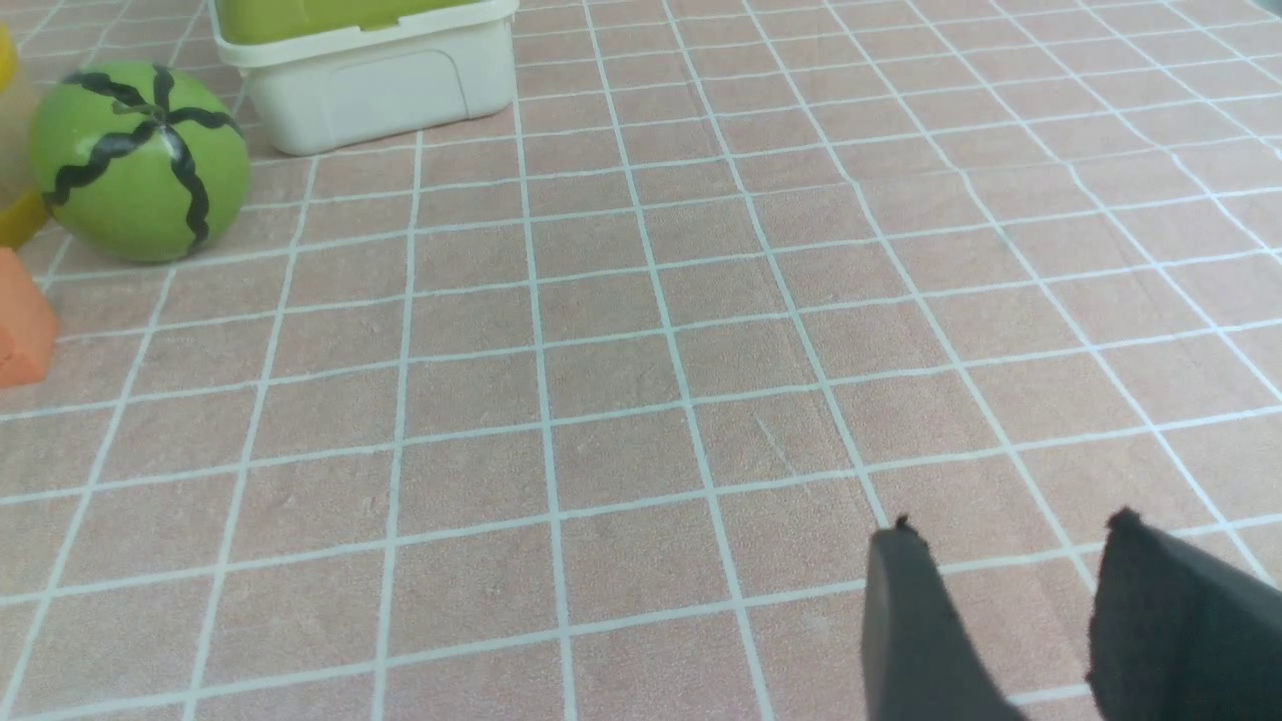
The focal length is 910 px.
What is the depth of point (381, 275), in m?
0.38
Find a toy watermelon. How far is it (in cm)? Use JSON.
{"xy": [141, 161], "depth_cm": 33.3}
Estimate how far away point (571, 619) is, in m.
0.25
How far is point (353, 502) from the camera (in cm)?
28.9
